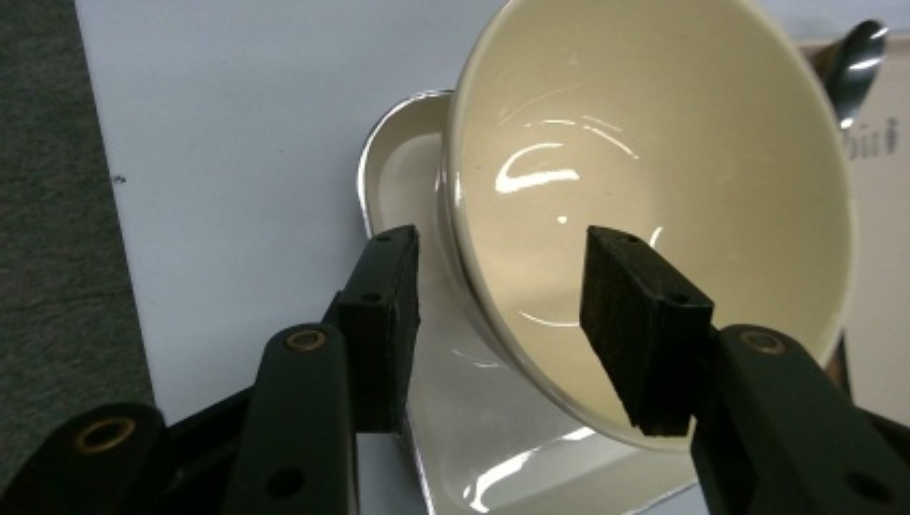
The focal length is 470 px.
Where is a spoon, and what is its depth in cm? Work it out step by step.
Pixel: (848, 61)
Edges: (818, 55), (872, 82)
Size in pixels = √((872 - 818)² + (82 - 55)²) = 60 px
Real size ≈ 2.7 cm
Depth = focal length · real size / size in pixels = 470 · 2.7 / 60 = 21.1 cm
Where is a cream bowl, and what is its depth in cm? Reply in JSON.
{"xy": [642, 125], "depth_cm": 16.0}
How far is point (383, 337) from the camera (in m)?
0.076
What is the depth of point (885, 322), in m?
0.231
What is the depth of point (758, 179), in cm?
14.6
